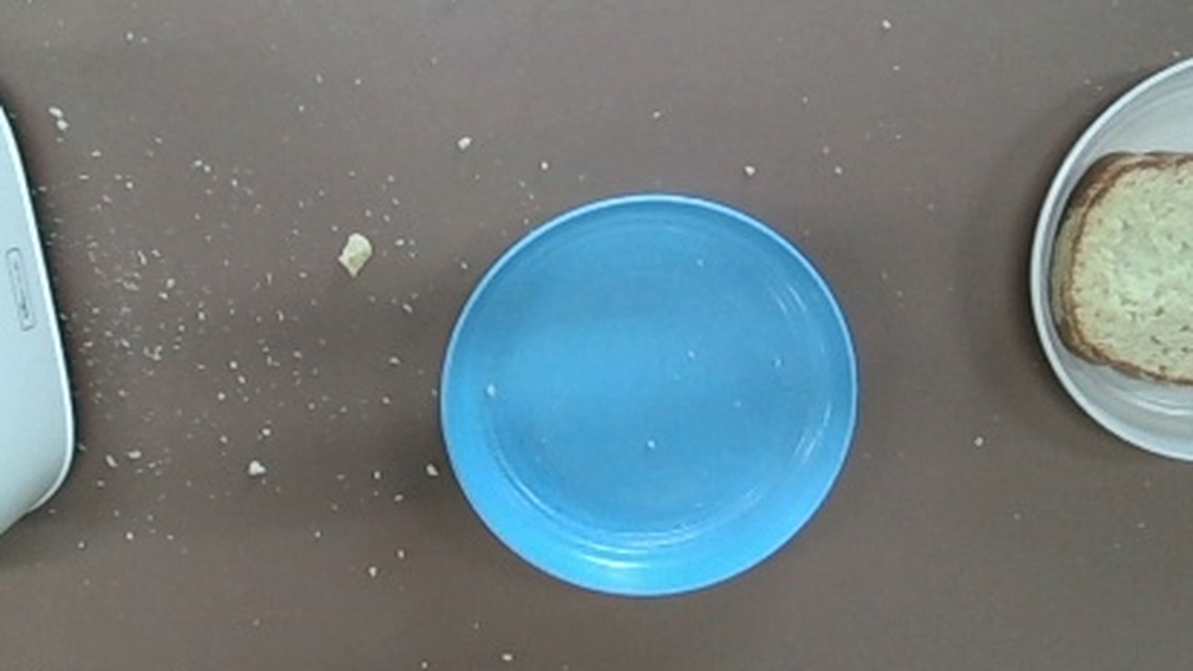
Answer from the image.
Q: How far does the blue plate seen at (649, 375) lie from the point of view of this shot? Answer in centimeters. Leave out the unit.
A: 54.6
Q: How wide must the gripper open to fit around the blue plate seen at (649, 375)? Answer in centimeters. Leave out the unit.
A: 19.6
